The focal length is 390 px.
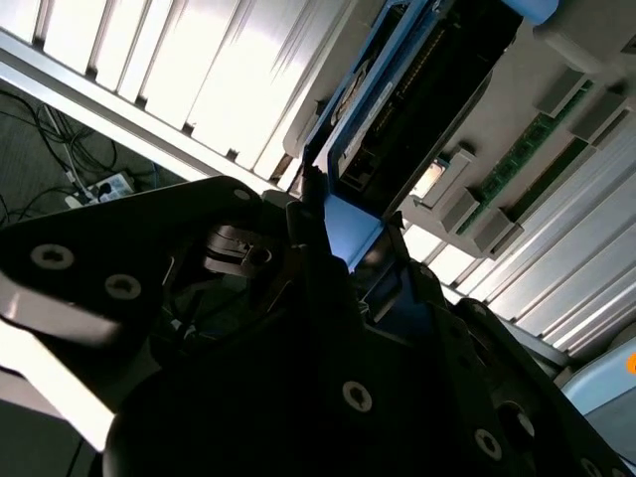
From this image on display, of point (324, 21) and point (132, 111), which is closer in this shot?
point (324, 21)

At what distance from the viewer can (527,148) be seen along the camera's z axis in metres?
0.285

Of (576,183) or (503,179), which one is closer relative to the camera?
(503,179)

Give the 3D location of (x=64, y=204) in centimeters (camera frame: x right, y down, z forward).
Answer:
(-82.6, -10.6, 127.5)

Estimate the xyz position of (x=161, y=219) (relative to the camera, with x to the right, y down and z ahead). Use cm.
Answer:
(-3.5, -0.4, 8.8)

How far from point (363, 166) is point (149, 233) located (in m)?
0.077

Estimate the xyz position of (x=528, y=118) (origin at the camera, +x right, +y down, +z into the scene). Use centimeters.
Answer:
(15.8, -8.8, 29.2)

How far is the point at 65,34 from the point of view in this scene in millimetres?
282

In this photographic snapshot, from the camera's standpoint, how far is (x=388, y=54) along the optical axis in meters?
0.140

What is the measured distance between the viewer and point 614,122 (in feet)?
0.890

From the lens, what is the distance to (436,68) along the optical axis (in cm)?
12.4

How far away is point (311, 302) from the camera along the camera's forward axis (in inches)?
3.12

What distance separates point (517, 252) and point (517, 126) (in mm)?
120

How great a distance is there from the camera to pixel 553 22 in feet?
0.471

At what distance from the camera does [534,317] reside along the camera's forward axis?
39.4cm

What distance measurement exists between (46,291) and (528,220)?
0.360 meters

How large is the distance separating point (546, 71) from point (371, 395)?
297 mm

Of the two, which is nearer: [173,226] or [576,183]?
[173,226]

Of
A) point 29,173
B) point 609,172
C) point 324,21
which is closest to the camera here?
point 324,21

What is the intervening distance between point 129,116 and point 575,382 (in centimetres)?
48.3

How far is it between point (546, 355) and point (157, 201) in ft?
1.500

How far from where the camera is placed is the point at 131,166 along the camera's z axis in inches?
47.37

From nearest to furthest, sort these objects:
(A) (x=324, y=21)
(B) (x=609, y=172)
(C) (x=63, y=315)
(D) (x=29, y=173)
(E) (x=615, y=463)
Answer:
(C) (x=63, y=315)
(E) (x=615, y=463)
(A) (x=324, y=21)
(B) (x=609, y=172)
(D) (x=29, y=173)
